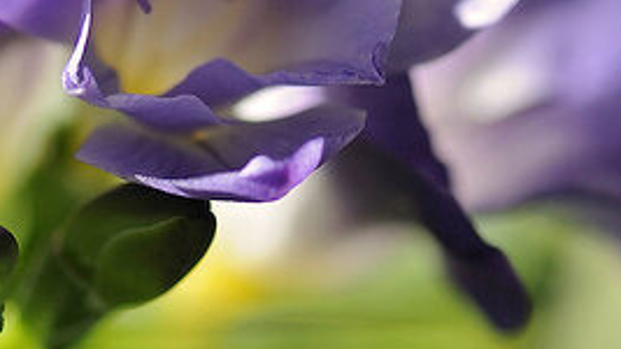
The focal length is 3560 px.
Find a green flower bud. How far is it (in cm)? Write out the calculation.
Position in the image: (119, 259)
Endpoints: (33, 317), (201, 198)
Span in the image = √((201 - 33)² + (317 - 198)²) = 206 px
True span ≈ 1.2 cm
Depth = focal length × true span / span in the image = 3560 × 1.2 / 206 = 20.7 cm
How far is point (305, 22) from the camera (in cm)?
21.3
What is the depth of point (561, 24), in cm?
24.3
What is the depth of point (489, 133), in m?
0.241
